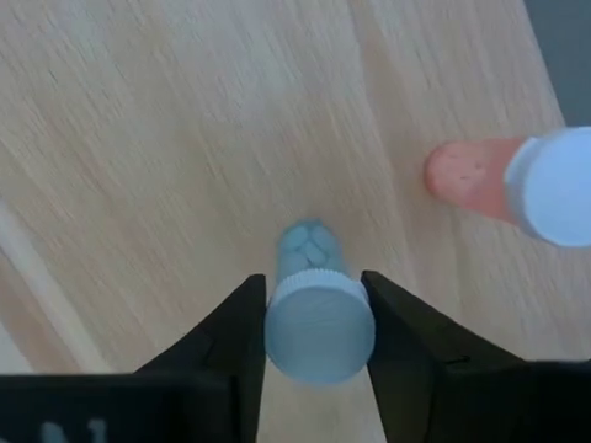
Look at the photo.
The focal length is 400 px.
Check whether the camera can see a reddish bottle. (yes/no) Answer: yes
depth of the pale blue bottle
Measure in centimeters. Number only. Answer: 8.8
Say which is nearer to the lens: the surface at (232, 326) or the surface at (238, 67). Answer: surface at (232, 326)
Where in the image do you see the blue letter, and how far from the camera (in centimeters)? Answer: no blue letter in view
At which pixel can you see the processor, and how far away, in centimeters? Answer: processor not visible
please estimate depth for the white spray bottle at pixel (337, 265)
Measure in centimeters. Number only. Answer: can't see any white spray bottle
